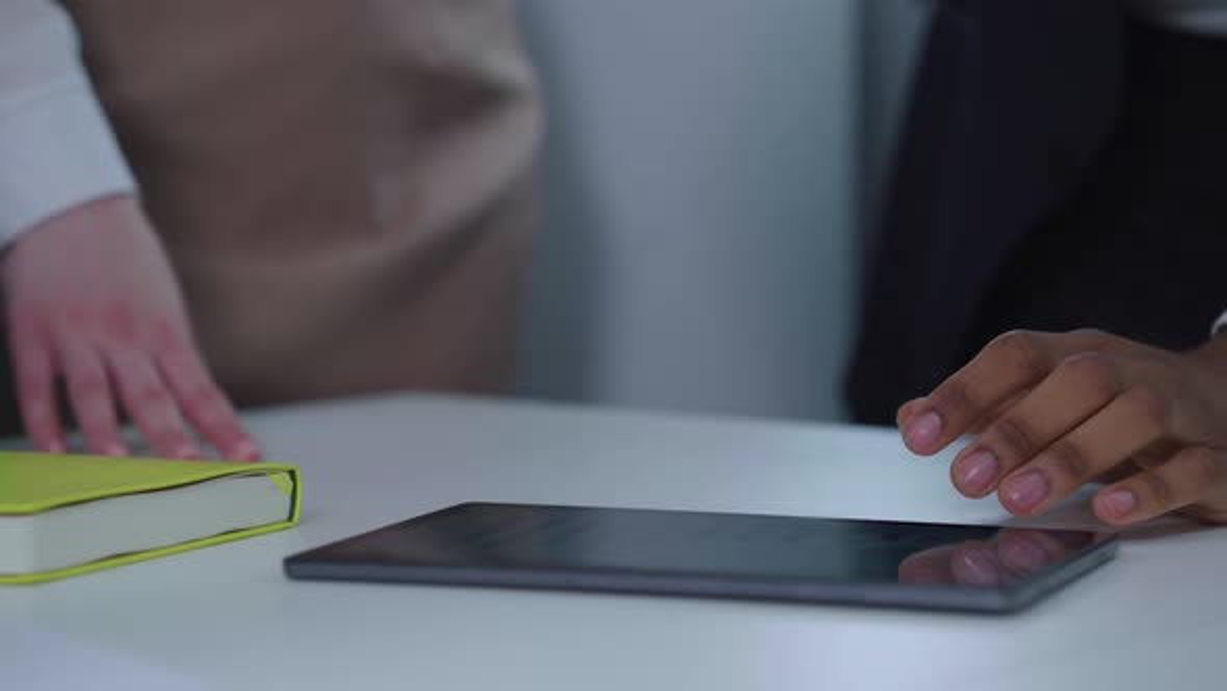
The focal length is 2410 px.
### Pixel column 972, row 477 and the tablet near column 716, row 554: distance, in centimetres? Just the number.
10.7

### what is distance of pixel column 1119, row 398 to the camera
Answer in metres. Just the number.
0.806

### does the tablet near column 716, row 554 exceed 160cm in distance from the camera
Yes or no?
no

